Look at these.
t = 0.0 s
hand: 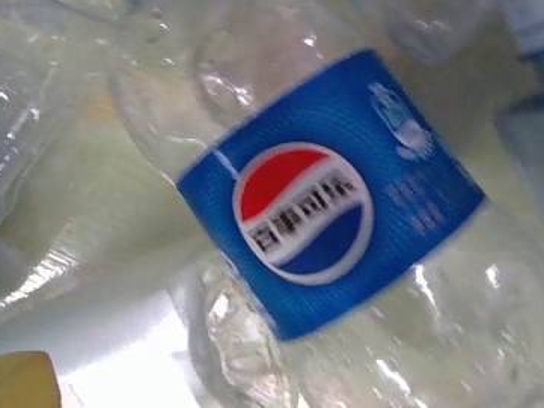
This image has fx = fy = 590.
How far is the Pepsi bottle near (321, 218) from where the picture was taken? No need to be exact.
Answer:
11 centimeters
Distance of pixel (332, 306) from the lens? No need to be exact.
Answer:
11 centimeters
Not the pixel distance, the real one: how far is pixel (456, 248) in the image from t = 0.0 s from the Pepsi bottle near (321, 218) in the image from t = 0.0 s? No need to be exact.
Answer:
3 centimeters
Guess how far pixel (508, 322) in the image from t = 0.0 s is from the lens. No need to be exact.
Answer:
11 centimeters
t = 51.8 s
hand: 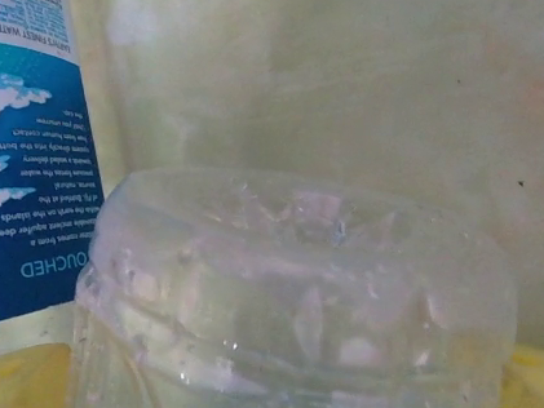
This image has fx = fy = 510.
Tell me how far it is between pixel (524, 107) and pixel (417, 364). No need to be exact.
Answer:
5 centimeters
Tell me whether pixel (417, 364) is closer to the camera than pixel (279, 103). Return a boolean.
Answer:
true
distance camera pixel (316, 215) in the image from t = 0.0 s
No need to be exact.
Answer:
11 centimeters
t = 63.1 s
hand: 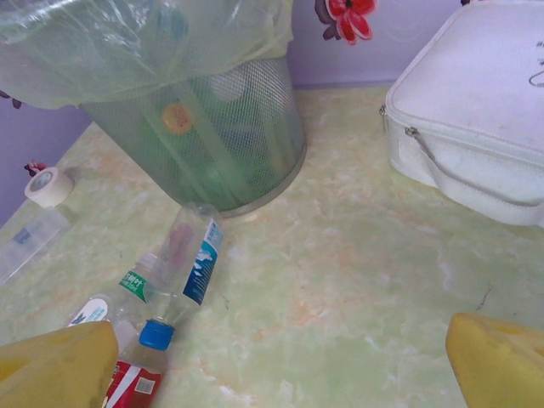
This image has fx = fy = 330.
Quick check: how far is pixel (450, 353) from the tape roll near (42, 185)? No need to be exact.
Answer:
66 centimeters
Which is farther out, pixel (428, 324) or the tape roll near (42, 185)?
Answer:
the tape roll near (42, 185)
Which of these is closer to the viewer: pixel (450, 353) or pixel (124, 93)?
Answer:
pixel (450, 353)
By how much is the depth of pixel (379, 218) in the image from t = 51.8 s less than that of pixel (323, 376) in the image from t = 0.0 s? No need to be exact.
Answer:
2 centimeters
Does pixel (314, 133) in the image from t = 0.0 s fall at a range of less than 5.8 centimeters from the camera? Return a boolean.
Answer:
false
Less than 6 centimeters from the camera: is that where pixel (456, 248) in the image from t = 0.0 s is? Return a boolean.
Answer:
false
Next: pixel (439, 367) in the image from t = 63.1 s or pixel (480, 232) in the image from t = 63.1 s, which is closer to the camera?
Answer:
pixel (439, 367) in the image from t = 63.1 s
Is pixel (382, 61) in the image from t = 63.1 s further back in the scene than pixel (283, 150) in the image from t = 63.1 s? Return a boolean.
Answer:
true
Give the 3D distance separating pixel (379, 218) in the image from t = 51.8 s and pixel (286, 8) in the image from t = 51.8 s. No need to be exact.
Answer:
5 centimeters
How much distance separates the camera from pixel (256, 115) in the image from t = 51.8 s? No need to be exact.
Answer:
12 centimeters
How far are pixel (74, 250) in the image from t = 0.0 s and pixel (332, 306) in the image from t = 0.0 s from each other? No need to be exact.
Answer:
10 centimeters
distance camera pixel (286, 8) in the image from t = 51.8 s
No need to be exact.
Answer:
11 centimeters
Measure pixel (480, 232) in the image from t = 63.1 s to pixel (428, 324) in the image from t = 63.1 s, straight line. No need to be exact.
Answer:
11 centimeters
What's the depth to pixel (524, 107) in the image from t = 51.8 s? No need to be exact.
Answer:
9 centimeters
